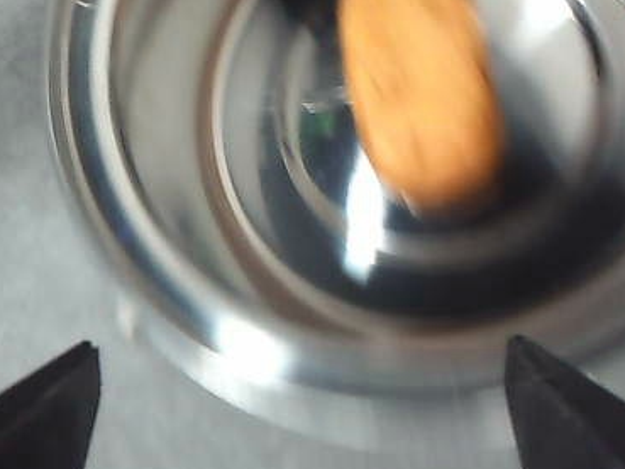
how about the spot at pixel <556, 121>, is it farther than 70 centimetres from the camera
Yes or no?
no
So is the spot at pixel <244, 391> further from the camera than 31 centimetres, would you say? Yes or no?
no
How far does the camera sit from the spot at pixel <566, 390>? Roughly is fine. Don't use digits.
eleven centimetres
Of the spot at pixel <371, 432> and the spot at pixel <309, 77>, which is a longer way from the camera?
the spot at pixel <309, 77>
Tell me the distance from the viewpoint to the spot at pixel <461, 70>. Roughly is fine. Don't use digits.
twenty-six centimetres
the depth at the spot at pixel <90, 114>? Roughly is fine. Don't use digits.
twenty-six centimetres
